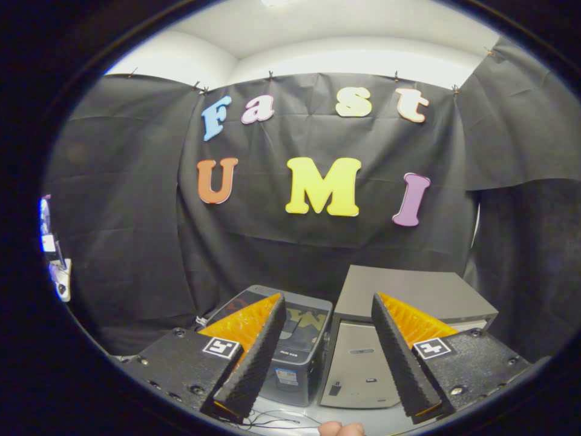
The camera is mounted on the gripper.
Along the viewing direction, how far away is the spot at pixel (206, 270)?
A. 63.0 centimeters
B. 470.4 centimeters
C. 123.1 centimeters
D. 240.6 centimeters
C. 123.1 centimeters

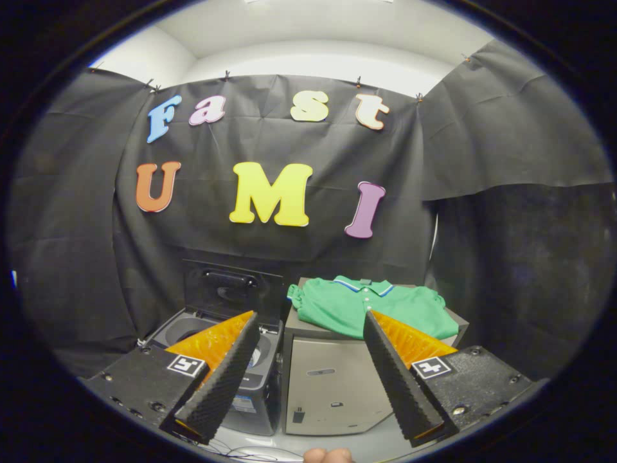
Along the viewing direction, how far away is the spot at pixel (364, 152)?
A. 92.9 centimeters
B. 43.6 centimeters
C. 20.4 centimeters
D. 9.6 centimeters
A. 92.9 centimeters

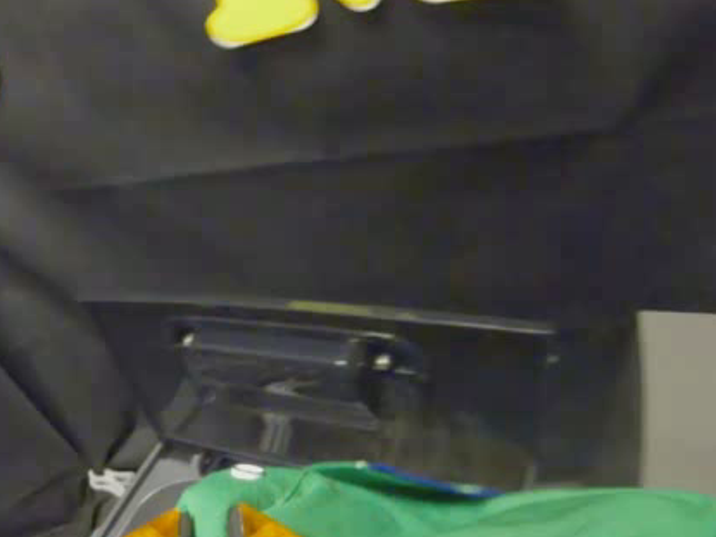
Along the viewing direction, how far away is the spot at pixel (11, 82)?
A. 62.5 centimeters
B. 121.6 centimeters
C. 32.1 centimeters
A. 62.5 centimeters

